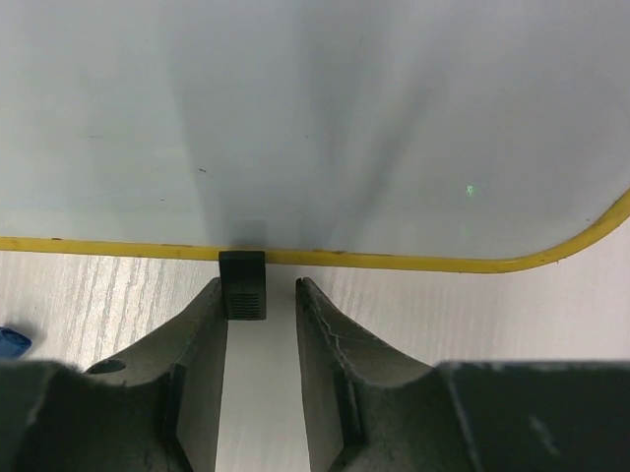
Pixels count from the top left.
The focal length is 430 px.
**Question:** Work out how far left or right the blue marker is from the claw. (Unit: centimetres) Use a full sentence.
**Answer:** For the fingers to line up with the blue marker, the hand should shift 9.0 cm left.

**Question:** Work out how far left or right the whiteboard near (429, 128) is from the claw. (Unit: centimetres) Use a full sentence.
**Answer:** For the fingers to line up with the whiteboard, the hand should shift 4.9 cm right.

**Question:** Depth to the blue marker, please. (Unit: centimetres) Tell me briefly.
**Answer:** The blue marker sits 14.6 cm from the camera.

**Question:** Is the whiteboard beyond where the jaws end up after a 6 cm advance along their pointing direction? (yes/no)
**Answer:** no

